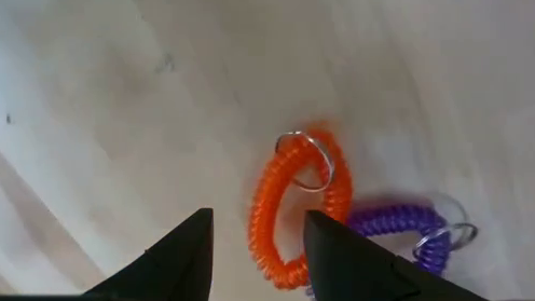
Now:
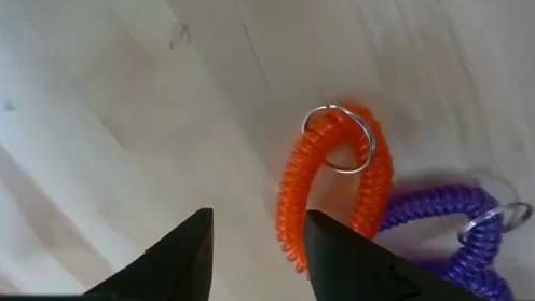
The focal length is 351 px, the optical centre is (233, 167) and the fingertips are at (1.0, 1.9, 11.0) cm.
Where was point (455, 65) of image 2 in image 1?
[407, 96]
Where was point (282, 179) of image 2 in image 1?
[254, 195]
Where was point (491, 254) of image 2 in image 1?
[439, 268]
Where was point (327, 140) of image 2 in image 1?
[294, 162]
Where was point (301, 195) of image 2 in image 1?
[271, 210]
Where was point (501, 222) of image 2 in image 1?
[448, 240]
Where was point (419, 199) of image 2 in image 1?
[376, 216]
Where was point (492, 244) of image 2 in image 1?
[441, 259]
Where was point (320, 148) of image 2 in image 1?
[288, 168]
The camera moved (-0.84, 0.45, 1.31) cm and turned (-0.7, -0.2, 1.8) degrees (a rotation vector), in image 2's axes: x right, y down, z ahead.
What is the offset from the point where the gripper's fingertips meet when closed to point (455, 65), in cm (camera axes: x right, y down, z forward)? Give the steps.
Same point in image 1: (407, 96)
Lens distortion: small
With the camera's turn undone = (407, 96) rotated by (0.7, 0.2, -1.8) degrees = (407, 86)
Parallax in x = 407 - 455 = -48 px
Pixels from centre = 407 - 233 = 174 px
Depth = (focal length * move right - pixels from centre * move ahead) / parallax = (351 * (-0.84) - 174 * 1.31) / (-48) = (-294.84 - 227.94) / (-48) = -522.78 / (-48) = 10.9 cm
Right of the camera = (x - centre x) * depth / focal length = (455 - 233) * 10.9 / 351 = 6.9 cm
Down from the camera = (y - centre y) * depth / focal length = (65 - 167) * 10.9 / 351 = -3.2 cm
From the fingertips = (right, down, depth) - fingertips = (6.9, -3.2, 10.9) - (1.0, 1.9, 11.0) = (5.9, -5.1, -0.1) cm
Between the fingers? no
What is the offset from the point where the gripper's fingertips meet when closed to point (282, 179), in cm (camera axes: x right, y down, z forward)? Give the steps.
Same point in image 1: (254, 195)
Lens distortion: small
With the camera's turn undone = (254, 195) rotated by (0.7, 0.2, -1.8) degrees = (256, 190)
Parallax in x = 256 - 282 = -26 px
Pixels from centre = 256 - 233 = 23 px
Depth = (focal length * move right - pixels from centre * move ahead) / parallax = (351 * (-0.84) - 23 * 1.31) / (-26) = (-294.84 - 30.13) / (-26) = -324.97 / (-26) = 12.5 cm
Right of the camera = (x - centre x) * depth / focal length = (282 - 233) * 12.5 / 351 = 1.7 cm
Down from the camera = (y - centre y) * depth / focal length = (179 - 167) * 12.5 / 351 = 0.4 cm
From the fingertips = (right, down, depth) - fingertips = (1.7, 0.4, 12.5) - (1.0, 1.9, 11.0) = (0.7, -1.5, 1.5) cm
Between the fingers? no
